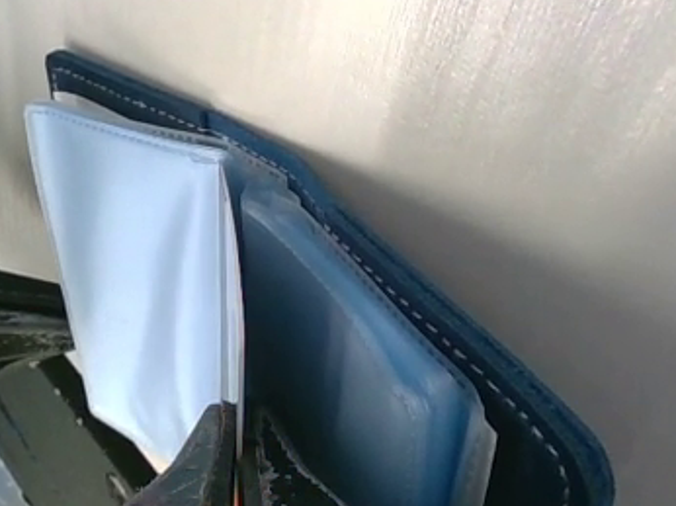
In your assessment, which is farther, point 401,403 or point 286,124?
point 286,124

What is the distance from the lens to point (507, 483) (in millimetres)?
114

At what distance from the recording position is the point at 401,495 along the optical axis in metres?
0.12

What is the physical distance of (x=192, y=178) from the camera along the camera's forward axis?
0.480ft

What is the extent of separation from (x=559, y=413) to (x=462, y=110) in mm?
43

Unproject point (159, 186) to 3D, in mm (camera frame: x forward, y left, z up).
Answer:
(155, 36, 13)

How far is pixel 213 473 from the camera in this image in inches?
3.95

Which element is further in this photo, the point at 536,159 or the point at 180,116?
the point at 180,116

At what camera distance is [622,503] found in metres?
0.11

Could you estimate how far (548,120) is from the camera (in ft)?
0.32

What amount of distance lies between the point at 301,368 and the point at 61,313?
0.316ft

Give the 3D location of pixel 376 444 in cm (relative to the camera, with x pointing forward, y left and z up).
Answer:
(11.8, -0.6, -3.0)

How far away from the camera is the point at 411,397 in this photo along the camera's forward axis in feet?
0.35

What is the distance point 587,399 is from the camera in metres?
0.10

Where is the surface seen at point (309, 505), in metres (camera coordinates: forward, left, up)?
(0.091, 0.003, -0.031)

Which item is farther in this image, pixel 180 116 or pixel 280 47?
pixel 180 116

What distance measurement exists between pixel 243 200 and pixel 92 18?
0.209 ft

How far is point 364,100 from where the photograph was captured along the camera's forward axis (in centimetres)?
11.7

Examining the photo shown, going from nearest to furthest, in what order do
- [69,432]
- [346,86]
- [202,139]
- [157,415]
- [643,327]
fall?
[643,327], [346,86], [202,139], [157,415], [69,432]

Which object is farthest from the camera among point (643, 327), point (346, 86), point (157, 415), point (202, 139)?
point (157, 415)

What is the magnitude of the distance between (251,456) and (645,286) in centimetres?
5.8

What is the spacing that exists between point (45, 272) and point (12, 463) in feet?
0.51
